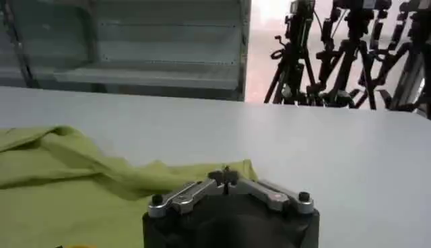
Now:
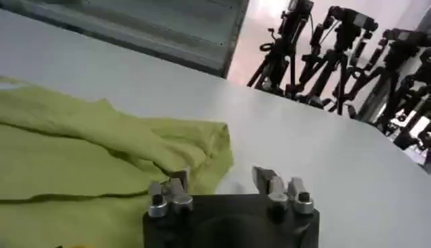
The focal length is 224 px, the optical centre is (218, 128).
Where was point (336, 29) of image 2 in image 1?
[346, 19]
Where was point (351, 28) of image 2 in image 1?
[361, 13]
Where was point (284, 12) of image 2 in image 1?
[287, 17]
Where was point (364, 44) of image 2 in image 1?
[381, 24]
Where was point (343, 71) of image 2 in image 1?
[364, 58]
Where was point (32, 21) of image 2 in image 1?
[59, 91]
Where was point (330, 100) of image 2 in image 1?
[359, 90]
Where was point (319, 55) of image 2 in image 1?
[334, 49]
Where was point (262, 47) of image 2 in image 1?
[273, 55]
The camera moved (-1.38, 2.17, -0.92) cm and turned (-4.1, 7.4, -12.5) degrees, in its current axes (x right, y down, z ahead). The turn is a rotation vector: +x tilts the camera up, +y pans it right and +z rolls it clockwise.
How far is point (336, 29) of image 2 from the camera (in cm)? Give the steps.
Match in image 1: (346, 19)
Lens distortion: small
With the camera's turn undone = (346, 19) rotated by (4.1, -7.4, 12.5) degrees = (335, 34)
Parallax in y = 34 - 29 = 5 px, too small to triangulate
Estimated depth ~ 106.4 cm
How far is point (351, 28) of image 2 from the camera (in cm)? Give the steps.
Match in image 1: (361, 13)
Lens distortion: small
With the camera's turn undone = (361, 13) rotated by (4.1, -7.4, 12.5) degrees = (349, 32)
Parallax in y = 32 - 28 = 4 px, too small to triangulate
Estimated depth ~ 100.2 cm
